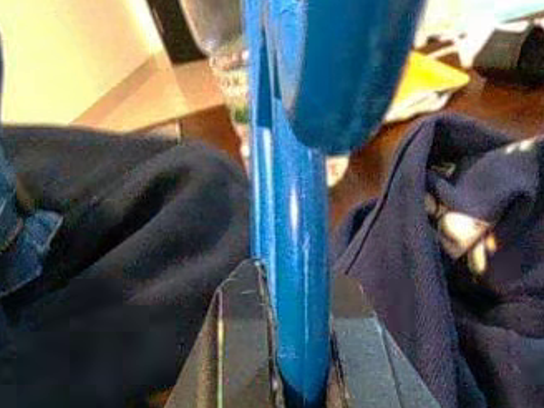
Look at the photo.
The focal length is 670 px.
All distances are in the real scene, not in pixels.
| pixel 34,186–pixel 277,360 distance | 8.5 in |
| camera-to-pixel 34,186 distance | 10.7 in |
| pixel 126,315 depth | 7.8 in |
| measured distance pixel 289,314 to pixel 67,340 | 5.1 in |
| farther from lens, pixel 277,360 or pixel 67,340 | pixel 67,340 |
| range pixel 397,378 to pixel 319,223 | 0.8 in |
